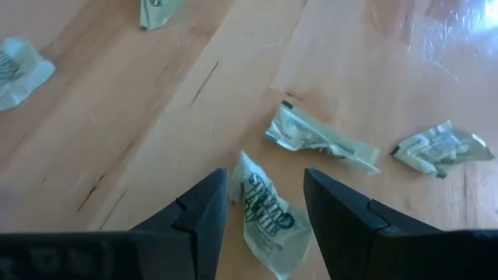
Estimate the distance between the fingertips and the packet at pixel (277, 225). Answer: 21 millimeters
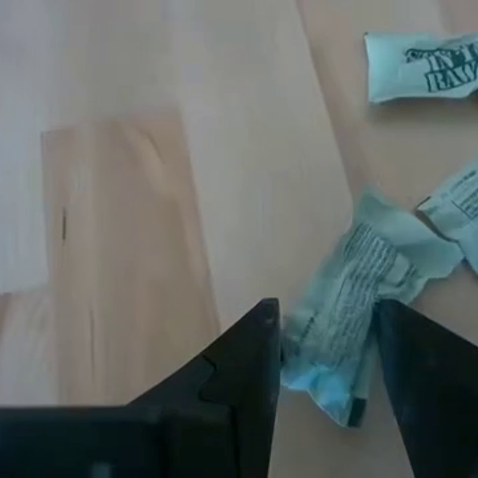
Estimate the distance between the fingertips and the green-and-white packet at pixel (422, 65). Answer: 81 millimeters
